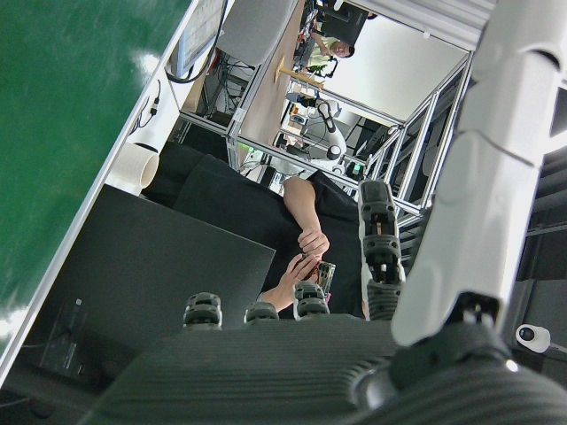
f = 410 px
**Let me know the depth of the surface at (x=27, y=383). [centimeters] Just the number.**
52.3

**Find the real distance, not the image one, between the surface at (x=484, y=225) and the surface at (x=549, y=77). [centimeters] Just the number.**
3.4

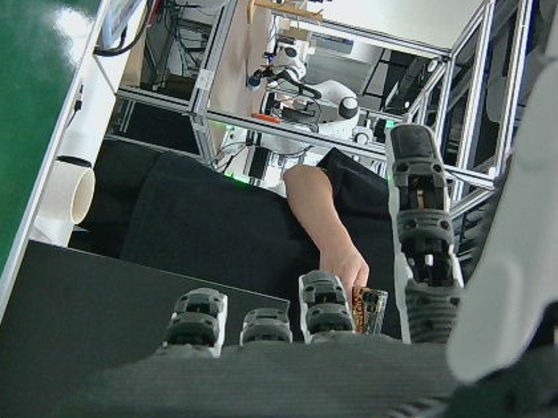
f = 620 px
**Let me know the depth of the surface at (x=500, y=398). [centimeters] Just the number.**
8.3

**Find the real distance, not the image one, between the surface at (x=500, y=398) and the surface at (x=334, y=219). [centimeters] Just the number.**
112.3

